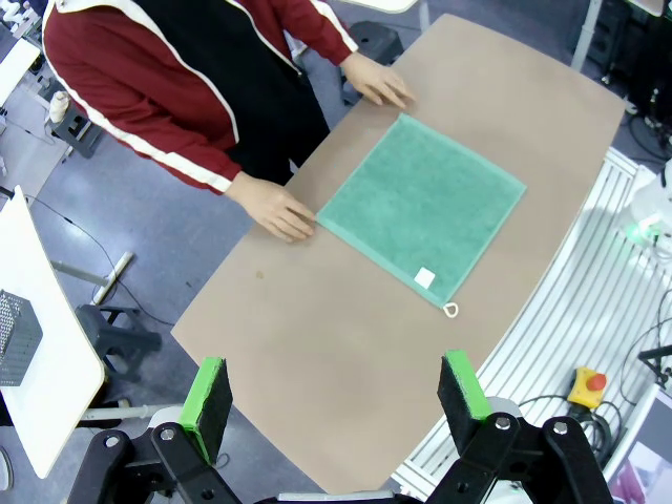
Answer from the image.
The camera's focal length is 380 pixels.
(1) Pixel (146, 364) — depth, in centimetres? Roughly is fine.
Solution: 189 cm.
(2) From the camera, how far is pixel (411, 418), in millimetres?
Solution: 689 mm.
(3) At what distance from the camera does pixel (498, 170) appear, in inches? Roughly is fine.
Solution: 31 in.
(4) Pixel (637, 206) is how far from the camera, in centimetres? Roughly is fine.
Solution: 76 cm.
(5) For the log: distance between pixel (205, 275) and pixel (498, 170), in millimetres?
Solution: 1577 mm.
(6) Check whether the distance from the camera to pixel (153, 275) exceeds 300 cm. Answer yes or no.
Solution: No.
